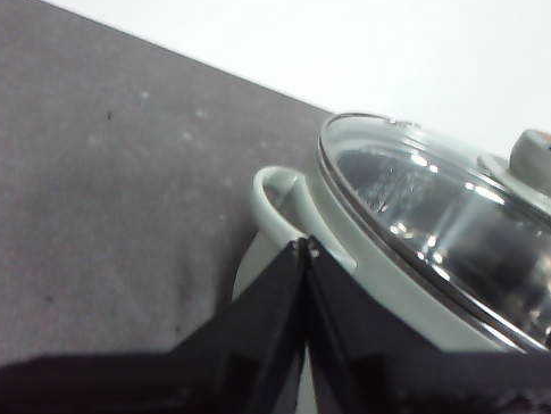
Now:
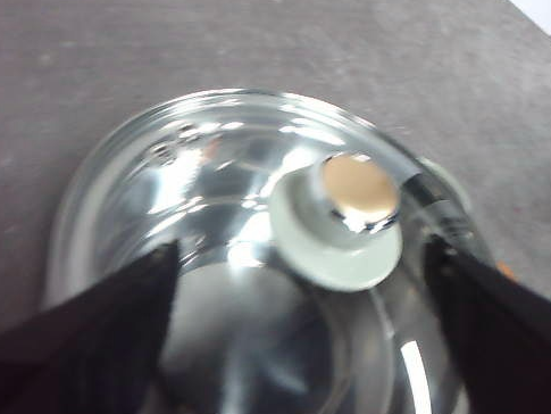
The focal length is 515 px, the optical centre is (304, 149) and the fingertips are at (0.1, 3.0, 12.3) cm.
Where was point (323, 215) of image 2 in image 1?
[545, 149]
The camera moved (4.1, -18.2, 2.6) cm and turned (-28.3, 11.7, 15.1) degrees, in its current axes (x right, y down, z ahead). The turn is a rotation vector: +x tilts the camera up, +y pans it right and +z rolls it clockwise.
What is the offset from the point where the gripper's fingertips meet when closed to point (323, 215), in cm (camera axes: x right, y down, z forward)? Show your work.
In image 1: (545, 149)
Lens distortion: small
With the camera's turn undone = (545, 149) rotated by (28.3, -11.7, -15.1) degrees = (409, -174)
Shift in y = -174 - 215 = -389 px
Pixels from centre = -174 - 149 = -323 px
Depth = (focal length · move down - pixels from centre · move ahead) / shift = (515 · (-18.2) - (-323) · 2.6) / (-389) = (-9373 - (-839.8)) / (-389) = -8533.2 / (-389) = 21.9 cm
Right of the camera = (x - centre x) · depth / focal length = (323 - 304) · 21.9 / 515 = 0.8 cm
Down from the camera = (y - centre y) · depth / focal length = (215 - 149) · 21.9 / 515 = 2.8 cm
Offset = (right, down, depth) - fingertips = (0.8, 2.8, 21.9) - (0.1, 3.0, 12.3) = (0.7, -0.2, 9.6) cm
Between the fingers? no
